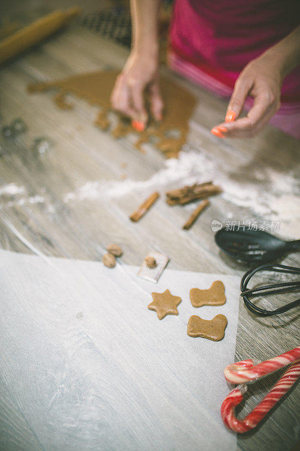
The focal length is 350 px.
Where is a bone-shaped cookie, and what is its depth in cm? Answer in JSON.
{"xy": [207, 327], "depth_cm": 52.8}
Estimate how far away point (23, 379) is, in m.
0.496
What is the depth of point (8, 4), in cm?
127.4
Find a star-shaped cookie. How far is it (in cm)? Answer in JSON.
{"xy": [164, 304], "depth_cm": 54.8}
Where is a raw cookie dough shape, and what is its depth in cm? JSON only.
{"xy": [101, 98], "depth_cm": 90.2}
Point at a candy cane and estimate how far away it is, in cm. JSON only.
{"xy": [259, 369], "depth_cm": 46.8}
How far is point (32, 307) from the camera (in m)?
0.556
